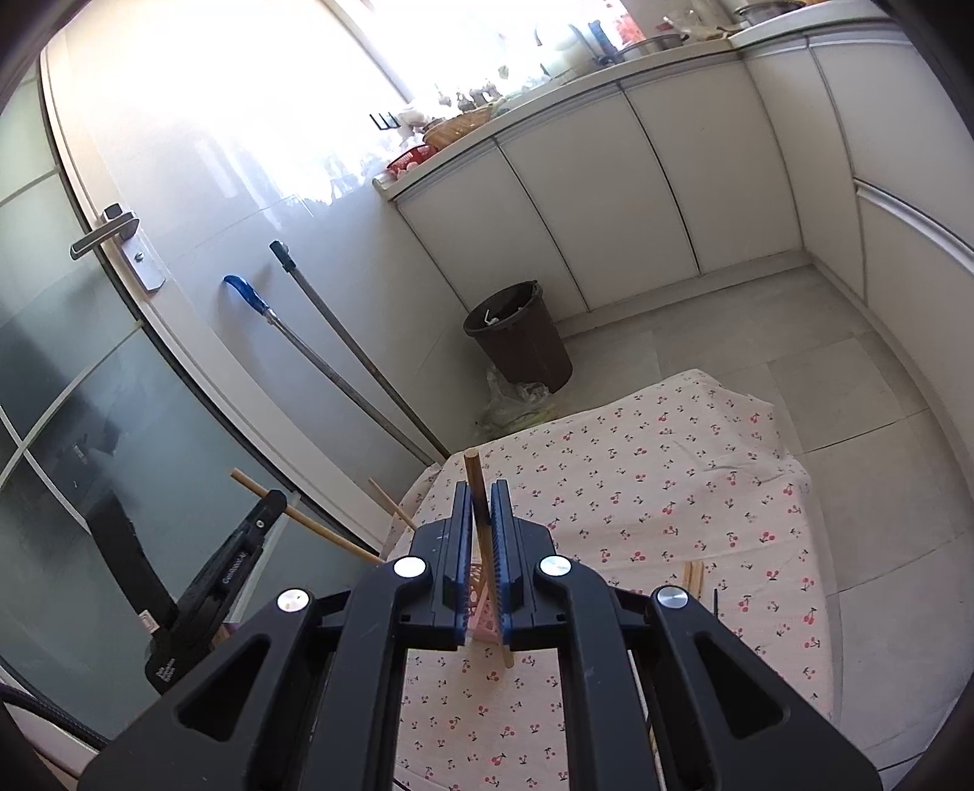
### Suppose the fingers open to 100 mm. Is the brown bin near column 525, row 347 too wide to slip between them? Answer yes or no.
yes

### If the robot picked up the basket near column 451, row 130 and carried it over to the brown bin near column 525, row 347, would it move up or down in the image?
down

